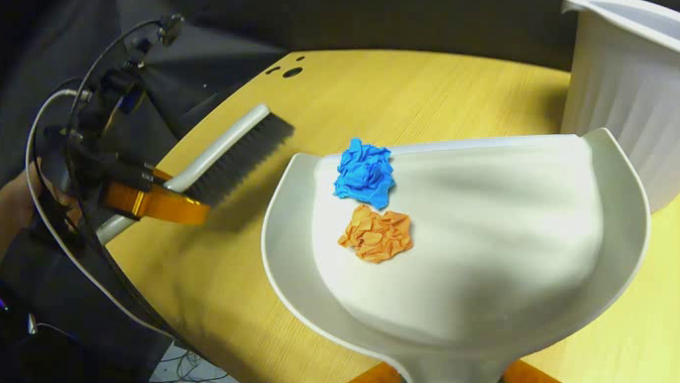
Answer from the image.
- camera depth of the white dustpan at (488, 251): 14.9 cm
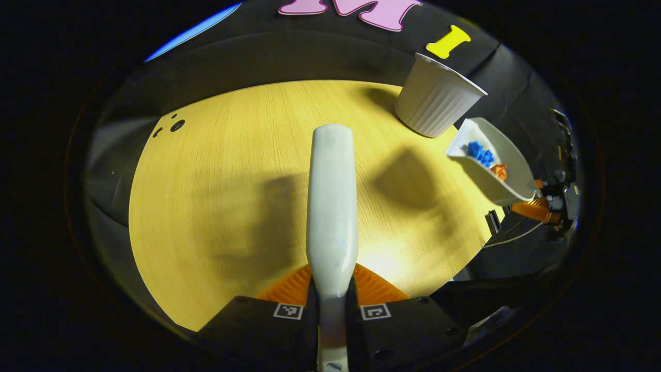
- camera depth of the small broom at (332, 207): 11.1 cm
